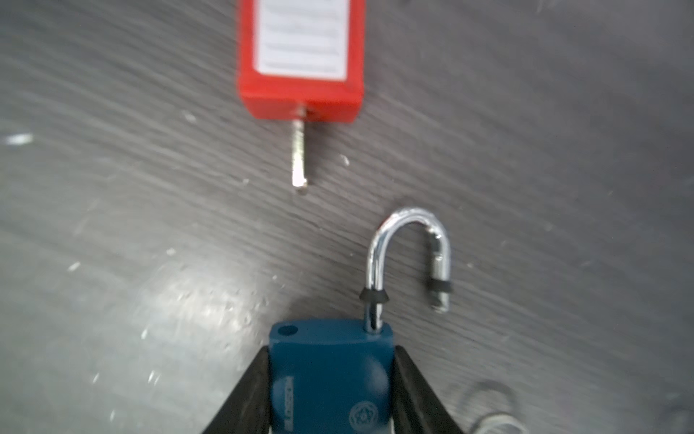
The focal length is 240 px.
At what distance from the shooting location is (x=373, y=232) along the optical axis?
0.101 meters

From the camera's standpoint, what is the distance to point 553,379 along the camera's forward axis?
0.372ft

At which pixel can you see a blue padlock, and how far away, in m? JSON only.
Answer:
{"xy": [326, 391], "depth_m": 0.081}

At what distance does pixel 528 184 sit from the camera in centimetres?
10.4

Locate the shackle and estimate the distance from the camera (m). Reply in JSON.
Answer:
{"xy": [407, 225], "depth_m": 0.102}

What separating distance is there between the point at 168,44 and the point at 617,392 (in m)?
0.242

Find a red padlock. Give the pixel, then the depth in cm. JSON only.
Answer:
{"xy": [300, 49], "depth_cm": 7.3}

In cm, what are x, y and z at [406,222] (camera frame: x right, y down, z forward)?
(3.0, 0.1, 9.7)

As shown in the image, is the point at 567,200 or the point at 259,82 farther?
the point at 567,200

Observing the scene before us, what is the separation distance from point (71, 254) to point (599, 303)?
225 millimetres

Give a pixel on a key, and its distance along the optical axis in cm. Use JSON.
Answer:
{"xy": [299, 154], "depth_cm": 7.7}

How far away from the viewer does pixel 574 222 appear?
0.352ft

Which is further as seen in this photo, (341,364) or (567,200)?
(567,200)

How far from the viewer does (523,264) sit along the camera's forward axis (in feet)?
0.353

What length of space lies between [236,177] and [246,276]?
0.037 meters

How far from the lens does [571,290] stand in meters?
0.110

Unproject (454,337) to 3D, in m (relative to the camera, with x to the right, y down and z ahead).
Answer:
(0.055, 0.049, 0.108)

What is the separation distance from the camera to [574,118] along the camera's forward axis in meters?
0.103

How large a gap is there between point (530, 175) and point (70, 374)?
205mm

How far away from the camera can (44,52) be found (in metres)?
0.087

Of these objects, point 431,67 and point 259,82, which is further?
point 431,67

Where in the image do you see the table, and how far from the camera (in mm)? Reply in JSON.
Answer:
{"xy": [112, 225], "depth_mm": 94}
